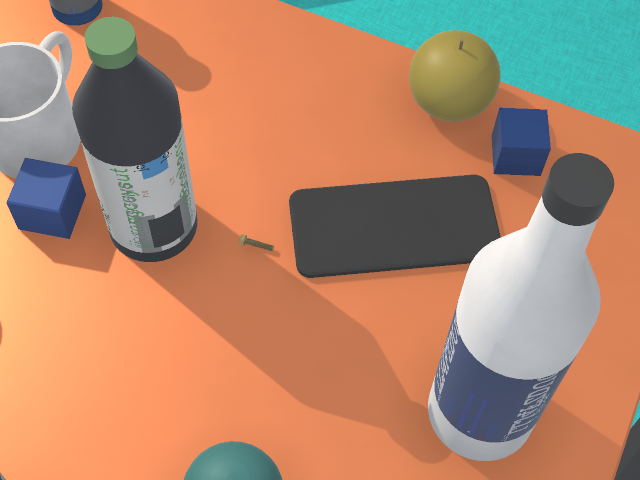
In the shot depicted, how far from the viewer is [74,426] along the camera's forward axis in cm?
73.1

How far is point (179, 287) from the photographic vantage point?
0.79 metres

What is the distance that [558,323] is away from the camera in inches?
21.69

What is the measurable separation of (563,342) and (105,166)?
0.32 meters

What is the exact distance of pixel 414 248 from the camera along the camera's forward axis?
0.80 metres

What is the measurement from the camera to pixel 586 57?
5.837 feet

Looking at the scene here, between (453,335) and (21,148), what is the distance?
0.38 metres

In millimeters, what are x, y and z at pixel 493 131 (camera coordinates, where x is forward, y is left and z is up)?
(854, -143, 89)

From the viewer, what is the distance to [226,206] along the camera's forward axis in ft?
2.70

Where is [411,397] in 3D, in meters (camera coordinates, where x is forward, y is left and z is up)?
(0.747, -0.066, -0.113)

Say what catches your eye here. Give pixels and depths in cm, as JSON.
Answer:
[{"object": "block", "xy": [46, 198], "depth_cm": 77.5}, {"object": "cube", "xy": [520, 141], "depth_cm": 81.4}]

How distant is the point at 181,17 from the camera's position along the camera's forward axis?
0.92 m

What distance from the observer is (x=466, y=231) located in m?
0.81

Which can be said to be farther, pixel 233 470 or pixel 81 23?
pixel 81 23

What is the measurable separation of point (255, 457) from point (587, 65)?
1290 millimetres

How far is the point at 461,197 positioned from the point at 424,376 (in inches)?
6.04

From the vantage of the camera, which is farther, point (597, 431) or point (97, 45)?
point (597, 431)

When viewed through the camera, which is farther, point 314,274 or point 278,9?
point 278,9
